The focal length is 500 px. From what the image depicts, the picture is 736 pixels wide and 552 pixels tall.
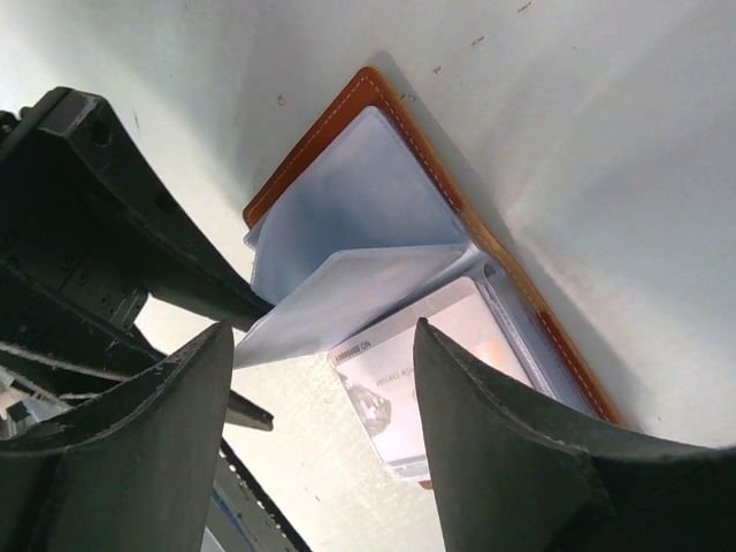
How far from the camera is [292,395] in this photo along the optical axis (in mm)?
278

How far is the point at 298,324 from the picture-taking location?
170 mm

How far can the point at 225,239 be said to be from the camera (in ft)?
0.848

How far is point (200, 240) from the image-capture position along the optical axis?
0.179 m

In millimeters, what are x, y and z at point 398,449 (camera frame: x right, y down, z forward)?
(12, 72, 207)

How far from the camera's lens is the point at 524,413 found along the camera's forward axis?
0.085 meters

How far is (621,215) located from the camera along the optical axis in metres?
0.144

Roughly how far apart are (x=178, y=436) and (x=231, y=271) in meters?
0.102

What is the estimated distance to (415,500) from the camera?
24.8 centimetres

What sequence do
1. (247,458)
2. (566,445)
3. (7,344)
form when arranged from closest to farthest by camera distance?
(566,445) → (7,344) → (247,458)

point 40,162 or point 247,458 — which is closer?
point 40,162

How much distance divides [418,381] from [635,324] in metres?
0.067

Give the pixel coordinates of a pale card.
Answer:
(411, 385)

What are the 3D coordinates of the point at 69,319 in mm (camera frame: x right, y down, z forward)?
(-91, 13, 144)

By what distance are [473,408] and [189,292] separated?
0.138m

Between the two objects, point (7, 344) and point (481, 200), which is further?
point (481, 200)

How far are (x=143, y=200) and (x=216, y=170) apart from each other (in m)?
0.083

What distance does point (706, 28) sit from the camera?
0.388ft
